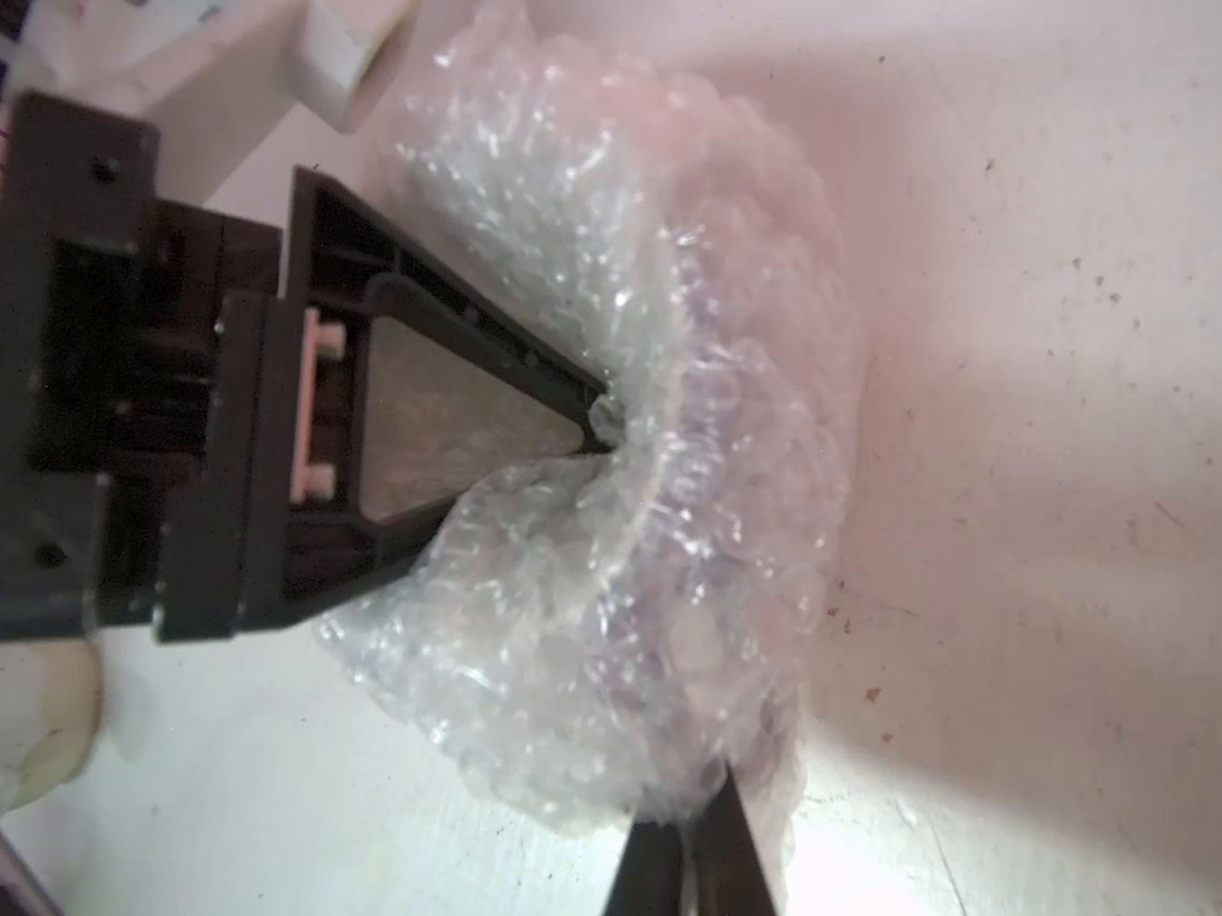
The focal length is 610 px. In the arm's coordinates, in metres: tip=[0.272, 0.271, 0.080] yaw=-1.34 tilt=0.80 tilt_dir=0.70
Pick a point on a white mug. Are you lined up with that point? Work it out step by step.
White mug: at (28, 706)
Going straight down, the gripper lands at: (818, 722)
Offset right in the image ~ -0.365 m
Offset up in the image ~ -0.018 m (measured parallel to the ground, though from here the point appears above the landing spot)
Image right, in the arm's axes = (cos(yaw), sin(yaw)) = (cos(-1.34), sin(-1.34)) = (0.229, -0.973)
Image up, in the arm's axes = (-sin(yaw), cos(yaw)) = (0.973, 0.229)
Move = offset right * image right + offset up * image up = -0.365 * (0.229, -0.973) + (-0.018) * (0.973, 0.229) = (-0.101, 0.351) m
Target = tip + move = (0.272, 0.271) + (-0.101, 0.351) = (0.171, 0.622) m
Length of the move = sqrt((-0.101)**2 + 0.351**2) = 0.365 m
Lined up (within 0.02 m)? 0.365 >= 0.02, so no
